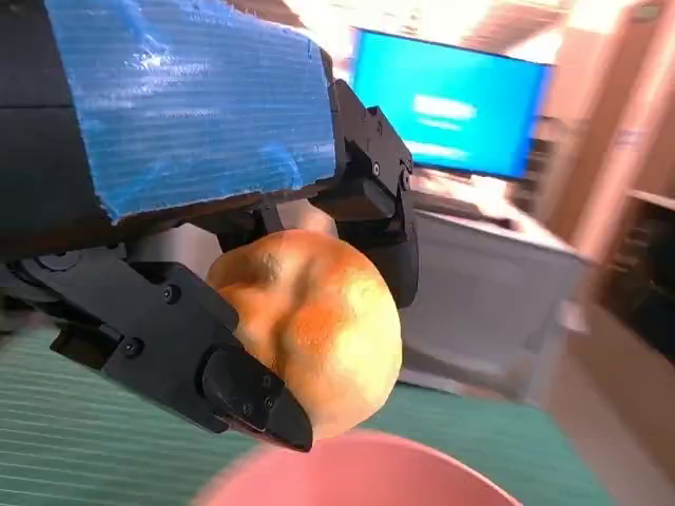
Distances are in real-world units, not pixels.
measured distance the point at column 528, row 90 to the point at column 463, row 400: 107.1 cm.
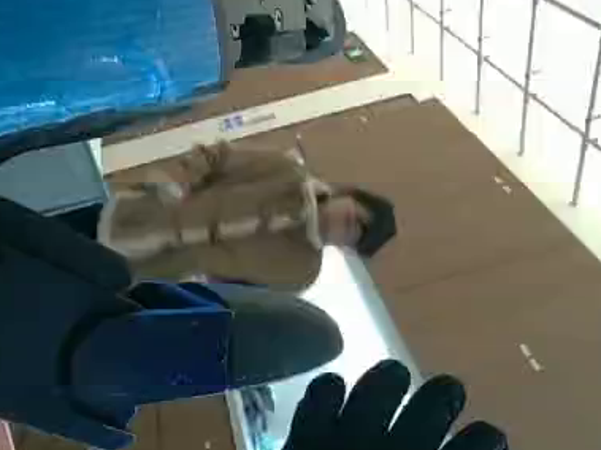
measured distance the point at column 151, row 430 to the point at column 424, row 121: 235.1 cm.
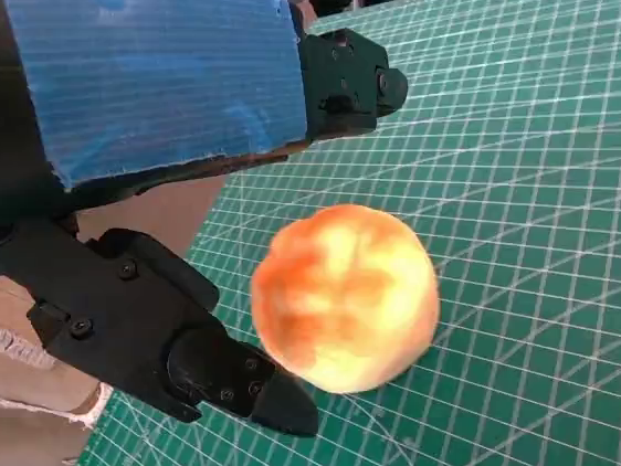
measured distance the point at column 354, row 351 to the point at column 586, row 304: 8.5 cm.
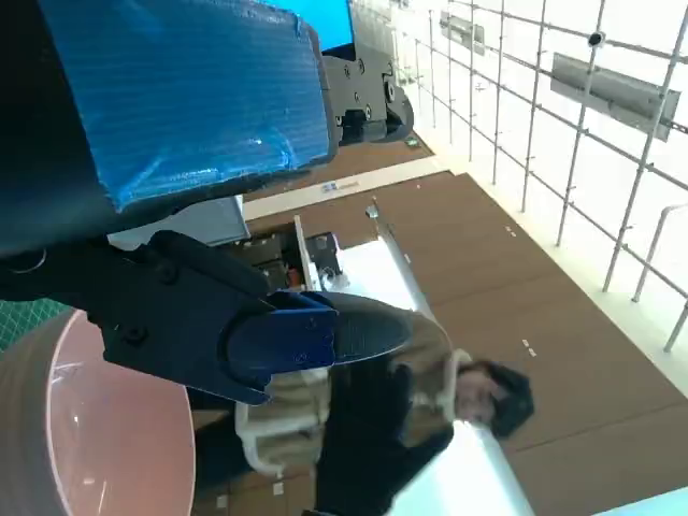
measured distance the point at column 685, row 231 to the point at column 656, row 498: 148.0 cm.
